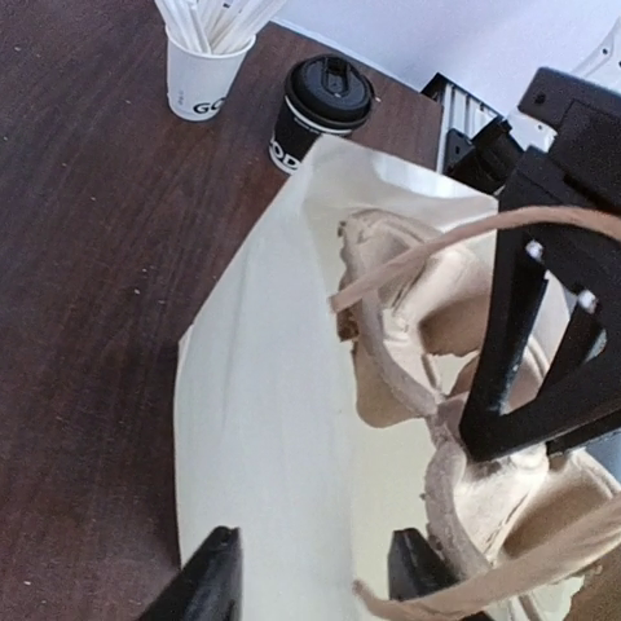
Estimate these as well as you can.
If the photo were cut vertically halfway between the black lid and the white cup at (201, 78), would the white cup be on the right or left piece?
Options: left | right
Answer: left
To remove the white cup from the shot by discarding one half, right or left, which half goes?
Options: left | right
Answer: left
